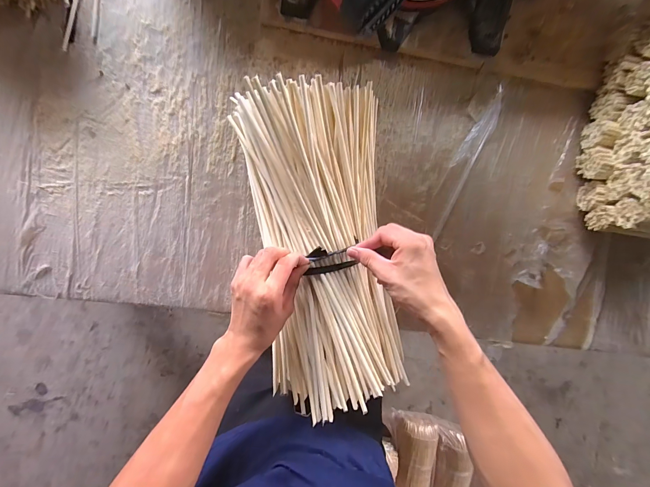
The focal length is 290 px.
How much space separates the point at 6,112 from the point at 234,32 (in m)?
0.45

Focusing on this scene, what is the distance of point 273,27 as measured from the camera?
1.912 ft

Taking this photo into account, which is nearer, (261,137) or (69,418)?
(261,137)

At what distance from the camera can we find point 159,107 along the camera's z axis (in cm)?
57.5

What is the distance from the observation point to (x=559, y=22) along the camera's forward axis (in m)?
0.60

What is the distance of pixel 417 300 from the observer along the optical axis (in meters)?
0.35

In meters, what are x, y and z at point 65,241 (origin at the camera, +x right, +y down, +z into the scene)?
(-0.503, -0.005, 0.569)

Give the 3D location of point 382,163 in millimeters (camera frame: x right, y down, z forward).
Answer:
(122, -170, 620)

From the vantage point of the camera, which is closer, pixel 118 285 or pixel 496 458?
pixel 496 458

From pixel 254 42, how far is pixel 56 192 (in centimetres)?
48.3

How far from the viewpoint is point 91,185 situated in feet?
1.87

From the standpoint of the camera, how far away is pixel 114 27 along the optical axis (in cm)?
56.2

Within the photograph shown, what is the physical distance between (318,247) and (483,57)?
53.4 cm

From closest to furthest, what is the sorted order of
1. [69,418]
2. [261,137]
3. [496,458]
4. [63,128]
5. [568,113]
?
1. [496,458]
2. [261,137]
3. [63,128]
4. [568,113]
5. [69,418]

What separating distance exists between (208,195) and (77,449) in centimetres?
143.9

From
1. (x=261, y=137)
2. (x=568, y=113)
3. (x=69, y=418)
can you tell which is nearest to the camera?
(x=261, y=137)

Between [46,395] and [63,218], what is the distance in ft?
3.71

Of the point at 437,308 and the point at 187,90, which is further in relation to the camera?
the point at 187,90

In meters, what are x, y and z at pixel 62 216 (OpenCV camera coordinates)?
(-0.506, -0.053, 0.566)

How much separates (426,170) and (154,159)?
55.6 centimetres

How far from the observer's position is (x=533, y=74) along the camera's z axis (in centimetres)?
60.7

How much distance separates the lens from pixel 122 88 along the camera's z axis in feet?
1.86

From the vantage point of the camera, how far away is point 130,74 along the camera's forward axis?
0.57m
